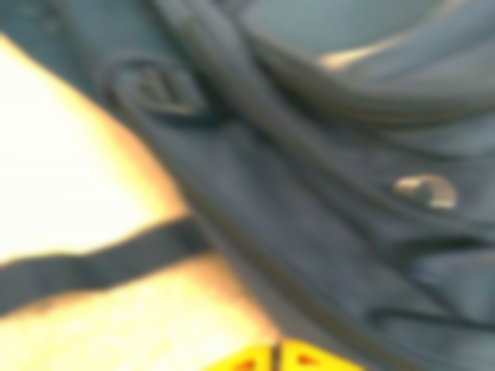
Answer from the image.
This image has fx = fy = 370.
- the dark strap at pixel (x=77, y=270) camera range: 0.190 meters
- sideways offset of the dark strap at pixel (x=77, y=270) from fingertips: 0.104 meters left
